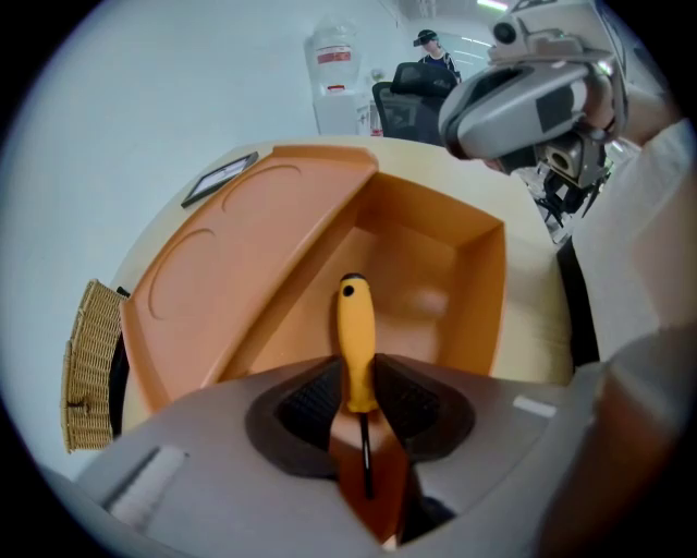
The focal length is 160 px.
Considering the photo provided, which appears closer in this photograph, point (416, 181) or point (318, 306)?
point (318, 306)

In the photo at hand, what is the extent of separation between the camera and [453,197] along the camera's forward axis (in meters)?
0.118

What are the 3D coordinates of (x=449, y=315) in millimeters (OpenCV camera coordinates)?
(84, 32, 126)

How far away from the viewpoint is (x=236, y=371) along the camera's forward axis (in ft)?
0.318

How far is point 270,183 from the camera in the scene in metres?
0.136

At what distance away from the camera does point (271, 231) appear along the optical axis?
104 mm

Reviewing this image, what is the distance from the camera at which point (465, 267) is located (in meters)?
0.145

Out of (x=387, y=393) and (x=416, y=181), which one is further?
(x=416, y=181)

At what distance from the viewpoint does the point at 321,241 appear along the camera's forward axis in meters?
0.125

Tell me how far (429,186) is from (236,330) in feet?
0.983

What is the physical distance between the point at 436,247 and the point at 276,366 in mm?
186

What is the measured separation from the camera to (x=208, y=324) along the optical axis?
7.4 centimetres

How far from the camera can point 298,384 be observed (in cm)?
6.1

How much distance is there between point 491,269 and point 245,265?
0.174m

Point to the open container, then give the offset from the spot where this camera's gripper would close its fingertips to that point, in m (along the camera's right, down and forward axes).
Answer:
(436, 252), offset (0.079, -0.080, 0.046)

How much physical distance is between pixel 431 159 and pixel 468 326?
13.71 inches

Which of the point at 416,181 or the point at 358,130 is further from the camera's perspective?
the point at 358,130

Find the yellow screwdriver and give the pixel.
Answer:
(356, 339)

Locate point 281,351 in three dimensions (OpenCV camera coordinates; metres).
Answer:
(-0.057, 0.060, 0.122)
